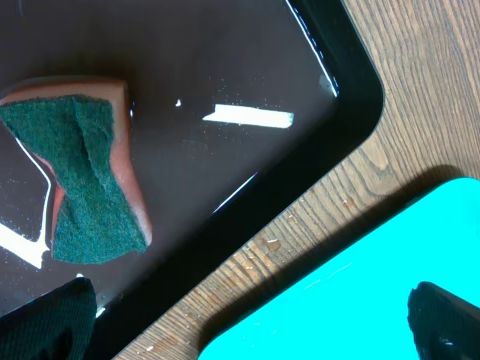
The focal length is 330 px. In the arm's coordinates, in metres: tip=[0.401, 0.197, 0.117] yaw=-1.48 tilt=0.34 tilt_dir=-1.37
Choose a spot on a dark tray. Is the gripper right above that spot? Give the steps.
Dark tray: at (206, 53)
Where the gripper would land: (187, 160)
Offset right in the picture ≈ 0.014 m
Offset up in the picture ≈ 0.060 m
Picture right, in the arm's axes = (cos(yaw), sin(yaw)) = (cos(-1.48), sin(-1.48)) = (0.091, -0.996)
Picture up, in the arm's axes = (-sin(yaw), cos(yaw)) = (0.996, 0.091)
Move = offset right × picture right + offset up × picture up = 0.014 × (0.091, -0.996) + 0.060 × (0.996, 0.091) = (0.061, -0.008) m
New position = tip + move = (0.401, 0.197) + (0.061, -0.008) = (0.462, 0.189) m
Length of the move = √(0.061² + (-0.008)²) = 0.062 m
Lined up (within 0.02 m)? 0.062 ≥ 0.02, so no
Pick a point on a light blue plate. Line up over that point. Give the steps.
Light blue plate: at (335, 318)
Where the gripper would land: (187, 160)
Offset right in the picture ≈ 0.129 m
Offset up in the picture ≈ -0.178 m
Picture right, in the arm's axes = (cos(yaw), sin(yaw)) = (cos(-1.48), sin(-1.48)) = (0.091, -0.996)
Picture up, in the arm's axes = (-sin(yaw), cos(yaw)) = (0.996, 0.091)
Move = offset right × picture right + offset up × picture up = 0.129 × (0.091, -0.996) + (-0.178) × (0.996, 0.091) = (-0.166, -0.145) m
New position = tip + move = (0.401, 0.197) + (-0.166, -0.145) = (0.235, 0.052) m
Length of the move = √((-0.166)² + (-0.145)²) = 0.220 m
Lined up before the move (within 0.02 m)? 0.220 ≥ 0.02, so no
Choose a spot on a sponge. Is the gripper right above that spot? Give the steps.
Sponge: at (64, 118)
Where the gripper would land: (187, 160)
Offset right in the picture ≈ -0.056 m
Offset up in the picture ≈ 0.036 m
Picture right, in the arm's axes = (cos(yaw), sin(yaw)) = (cos(-1.48), sin(-1.48)) = (0.091, -0.996)
Picture up, in the arm's axes = (-sin(yaw), cos(yaw)) = (0.996, 0.091)
Move = offset right × picture right + offset up × picture up = -0.056 × (0.091, -0.996) + 0.036 × (0.996, 0.091) = (0.031, 0.059) m
New position = tip + move = (0.401, 0.197) + (0.031, 0.059) = (0.432, 0.256) m
Length of the move = √(0.031² + 0.059²) = 0.067 m
Lined up (within 0.02 m)? 0.067 ≥ 0.02, so no
